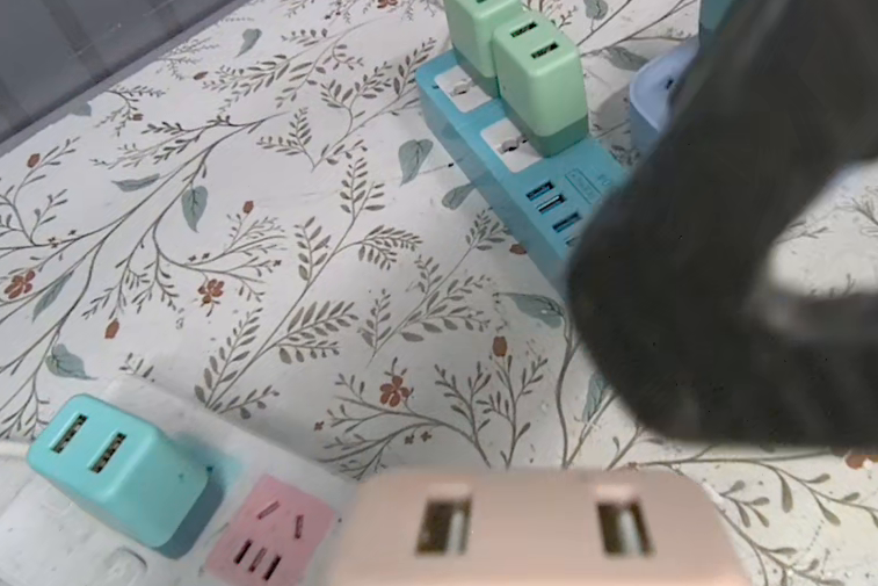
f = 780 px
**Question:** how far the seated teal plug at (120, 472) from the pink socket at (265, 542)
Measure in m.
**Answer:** 0.054

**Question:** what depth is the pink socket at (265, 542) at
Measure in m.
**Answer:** 0.264

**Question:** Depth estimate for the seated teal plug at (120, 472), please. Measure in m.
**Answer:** 0.233

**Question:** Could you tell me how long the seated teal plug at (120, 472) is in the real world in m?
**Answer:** 0.055

